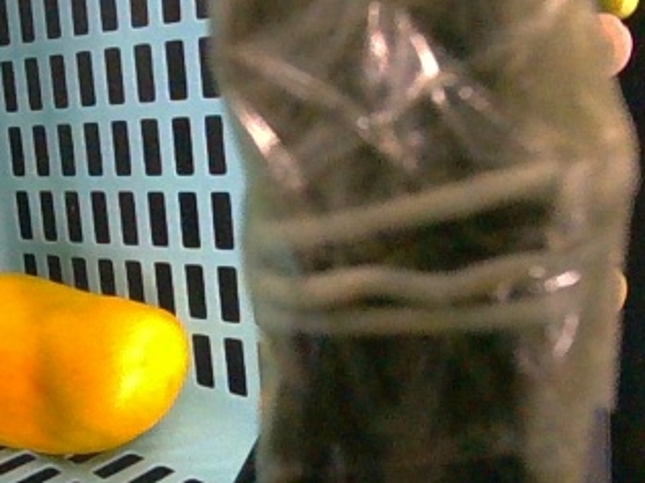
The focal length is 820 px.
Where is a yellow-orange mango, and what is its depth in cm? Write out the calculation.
Pixel: (39, 365)
Endpoints: (18, 449), (56, 284)
Span in the image = √((56 − 18)² + (449 − 284)²) = 169 px
Real span ≈ 6.3 cm
Depth = focal length × real span ÷ span in the image = 820 × 6.3 ÷ 169 = 30.6 cm
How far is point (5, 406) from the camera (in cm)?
29.9
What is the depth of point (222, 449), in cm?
29.1
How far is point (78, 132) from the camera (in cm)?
32.2
